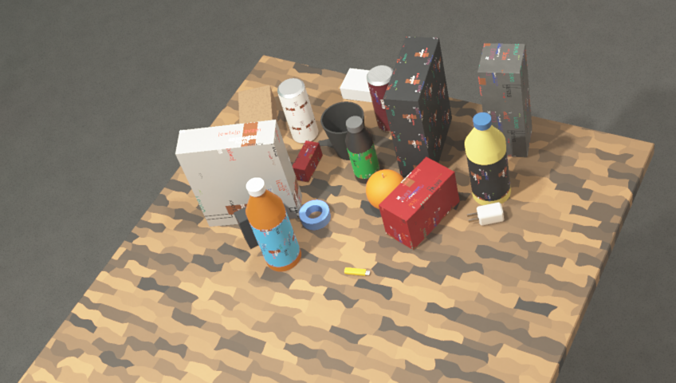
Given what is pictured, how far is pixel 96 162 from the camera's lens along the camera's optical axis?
3.097 m

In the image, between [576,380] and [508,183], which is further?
[576,380]

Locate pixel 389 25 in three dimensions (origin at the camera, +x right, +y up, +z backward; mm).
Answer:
(161, 521, -3237)

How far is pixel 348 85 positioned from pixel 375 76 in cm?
16.0

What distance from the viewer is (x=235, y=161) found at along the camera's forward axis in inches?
70.89

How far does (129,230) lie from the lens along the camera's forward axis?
289.3 centimetres

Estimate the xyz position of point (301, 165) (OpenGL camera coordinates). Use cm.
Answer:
(-6.9, 4.9, -194.9)

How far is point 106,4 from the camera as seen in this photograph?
3.602m

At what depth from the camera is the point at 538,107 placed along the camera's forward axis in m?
2.888

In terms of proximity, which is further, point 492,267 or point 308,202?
point 308,202

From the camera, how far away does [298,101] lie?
1.950 m

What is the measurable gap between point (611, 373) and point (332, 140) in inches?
35.00

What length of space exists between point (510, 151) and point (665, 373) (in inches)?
29.39

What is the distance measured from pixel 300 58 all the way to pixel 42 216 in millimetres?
913

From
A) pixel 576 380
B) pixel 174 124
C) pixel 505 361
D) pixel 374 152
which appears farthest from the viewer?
pixel 174 124

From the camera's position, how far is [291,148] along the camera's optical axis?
2036mm

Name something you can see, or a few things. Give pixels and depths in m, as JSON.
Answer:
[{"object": "plug", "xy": [488, 214], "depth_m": 1.801}]

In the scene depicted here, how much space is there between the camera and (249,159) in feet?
5.888
